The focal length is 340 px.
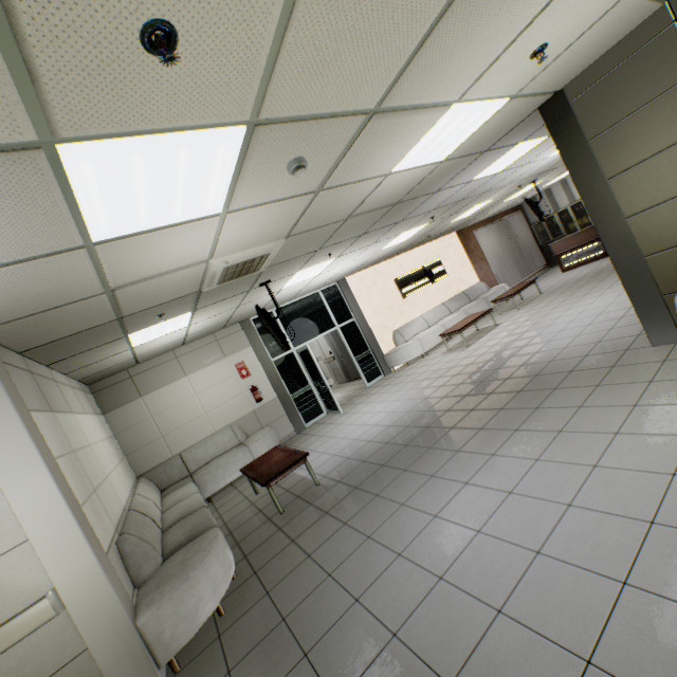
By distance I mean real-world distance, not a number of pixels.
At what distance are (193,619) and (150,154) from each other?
371 cm

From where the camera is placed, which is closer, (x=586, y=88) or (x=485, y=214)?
(x=586, y=88)

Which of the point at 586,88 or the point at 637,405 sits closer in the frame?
the point at 637,405

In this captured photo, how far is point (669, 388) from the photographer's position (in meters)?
3.31

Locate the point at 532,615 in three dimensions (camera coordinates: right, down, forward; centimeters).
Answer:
(113, 160, 196)

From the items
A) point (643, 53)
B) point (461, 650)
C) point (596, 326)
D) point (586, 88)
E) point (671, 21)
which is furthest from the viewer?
point (596, 326)

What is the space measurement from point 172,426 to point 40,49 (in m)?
7.66

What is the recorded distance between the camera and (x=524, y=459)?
11.0 ft

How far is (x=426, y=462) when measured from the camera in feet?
13.8

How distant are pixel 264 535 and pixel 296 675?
2.24 m

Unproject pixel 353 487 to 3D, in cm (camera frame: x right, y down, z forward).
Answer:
(21, 199, 454)

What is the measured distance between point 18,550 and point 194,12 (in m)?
3.68

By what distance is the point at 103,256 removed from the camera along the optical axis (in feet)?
8.46

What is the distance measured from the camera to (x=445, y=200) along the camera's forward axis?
6.77 metres

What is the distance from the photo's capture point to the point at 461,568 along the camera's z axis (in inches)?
98.3

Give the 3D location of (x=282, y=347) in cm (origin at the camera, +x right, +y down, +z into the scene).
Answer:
(-105, 17, 642)

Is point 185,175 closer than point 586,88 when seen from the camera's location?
Yes

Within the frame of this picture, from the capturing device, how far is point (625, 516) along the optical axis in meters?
2.26

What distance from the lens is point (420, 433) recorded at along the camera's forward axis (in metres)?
5.15

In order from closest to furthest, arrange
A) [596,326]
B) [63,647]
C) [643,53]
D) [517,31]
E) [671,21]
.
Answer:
[517,31] < [63,647] < [671,21] < [643,53] < [596,326]

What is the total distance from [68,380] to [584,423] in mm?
7134

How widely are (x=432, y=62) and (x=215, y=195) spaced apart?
5.73ft

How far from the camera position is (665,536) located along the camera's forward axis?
6.62 feet
